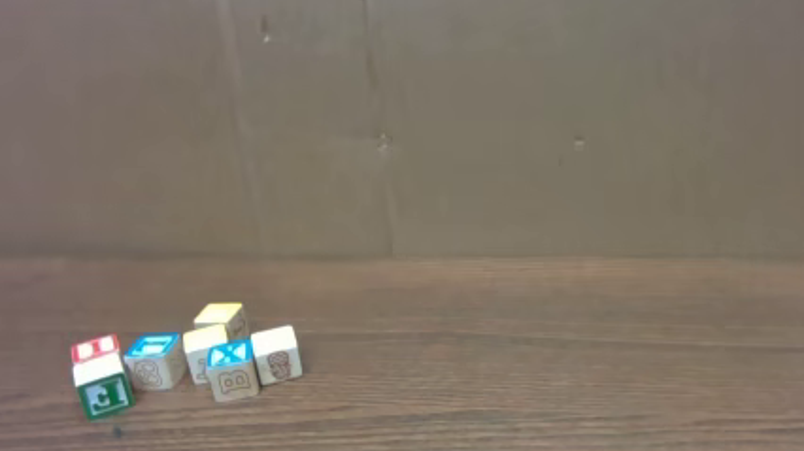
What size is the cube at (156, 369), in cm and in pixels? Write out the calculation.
Physical size ≈ 4.2 cm
Edge pixels: (153, 334), (158, 390)
Size in the image = √((158 − 153)² + (390 − 334)²) = 56 px
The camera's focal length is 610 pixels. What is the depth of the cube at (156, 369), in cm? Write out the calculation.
Distance = focal length × physical size / size in the image = 610 × 4.2 / 56 = 45.8 cm
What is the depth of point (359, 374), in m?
0.456
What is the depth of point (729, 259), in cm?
60.3
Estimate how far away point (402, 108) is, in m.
0.581
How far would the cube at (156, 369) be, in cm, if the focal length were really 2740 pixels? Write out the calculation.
Distance = focal length × physical size / size in the image = 2740 × 4.2 / 56 = 205.5 cm
